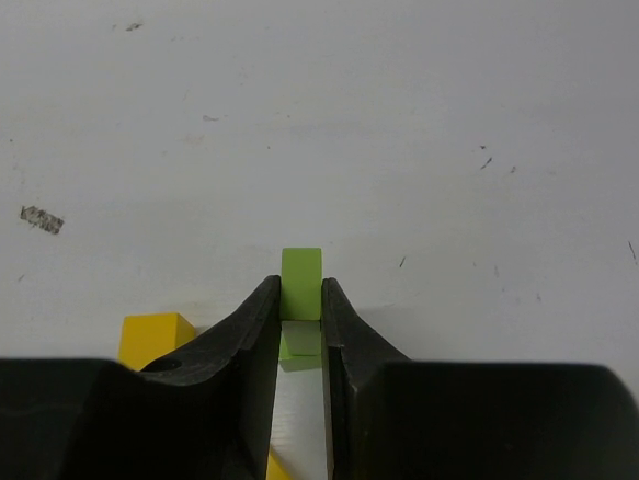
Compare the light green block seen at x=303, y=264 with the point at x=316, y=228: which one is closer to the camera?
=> The light green block seen at x=303, y=264, I think.
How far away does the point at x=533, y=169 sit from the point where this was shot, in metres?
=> The point at x=533, y=169 sits about 0.242 metres away.
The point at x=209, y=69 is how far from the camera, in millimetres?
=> The depth is 294 millimetres.
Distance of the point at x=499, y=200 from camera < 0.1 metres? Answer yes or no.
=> No.
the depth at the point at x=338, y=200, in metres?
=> Roughly 0.239 metres.
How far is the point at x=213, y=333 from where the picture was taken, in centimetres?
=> Estimated at 9.4 centimetres.
